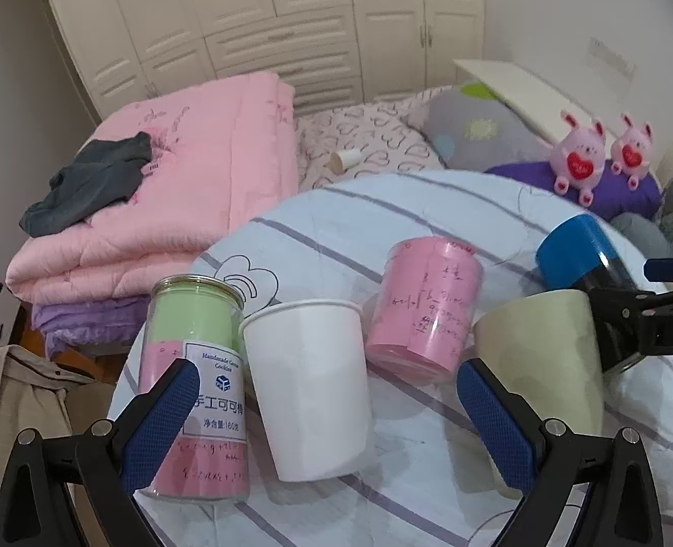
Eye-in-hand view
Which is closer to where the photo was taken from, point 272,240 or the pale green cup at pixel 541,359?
pale green cup at pixel 541,359

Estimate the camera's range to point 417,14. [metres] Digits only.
1.228

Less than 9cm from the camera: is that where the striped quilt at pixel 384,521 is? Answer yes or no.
No.

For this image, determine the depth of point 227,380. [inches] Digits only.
6.2

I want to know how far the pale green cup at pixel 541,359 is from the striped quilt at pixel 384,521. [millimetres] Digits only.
125

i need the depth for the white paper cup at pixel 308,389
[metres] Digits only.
0.139

